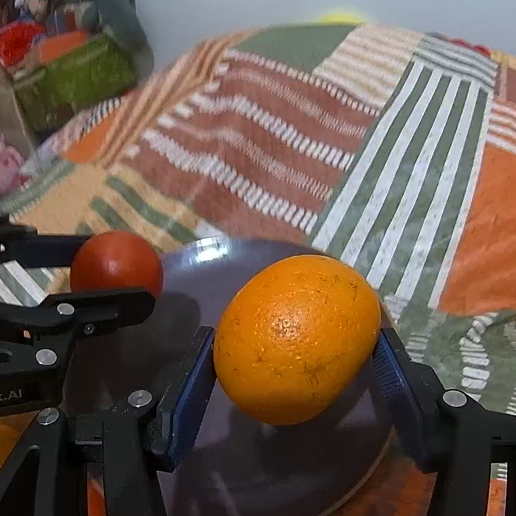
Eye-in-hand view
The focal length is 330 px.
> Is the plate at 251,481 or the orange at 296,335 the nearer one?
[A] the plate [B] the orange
B
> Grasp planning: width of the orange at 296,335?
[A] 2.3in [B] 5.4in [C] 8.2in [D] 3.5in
A
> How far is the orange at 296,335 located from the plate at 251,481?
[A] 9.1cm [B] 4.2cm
A
